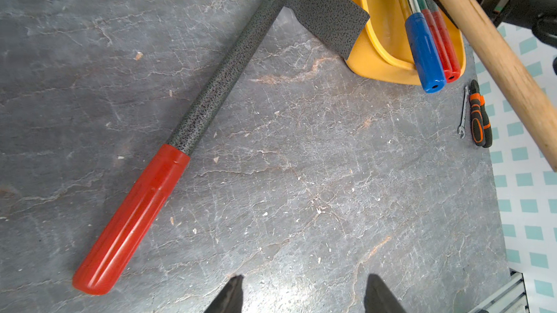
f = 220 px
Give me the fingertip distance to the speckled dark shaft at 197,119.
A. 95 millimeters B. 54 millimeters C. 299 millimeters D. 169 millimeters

D

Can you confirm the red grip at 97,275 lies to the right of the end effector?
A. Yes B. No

B

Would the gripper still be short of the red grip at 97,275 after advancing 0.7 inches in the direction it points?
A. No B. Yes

B

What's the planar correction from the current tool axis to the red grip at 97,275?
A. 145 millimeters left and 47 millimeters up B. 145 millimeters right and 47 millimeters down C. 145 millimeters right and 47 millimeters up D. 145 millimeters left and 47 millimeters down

D

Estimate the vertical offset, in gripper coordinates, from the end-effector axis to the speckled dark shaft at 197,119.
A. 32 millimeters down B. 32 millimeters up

B

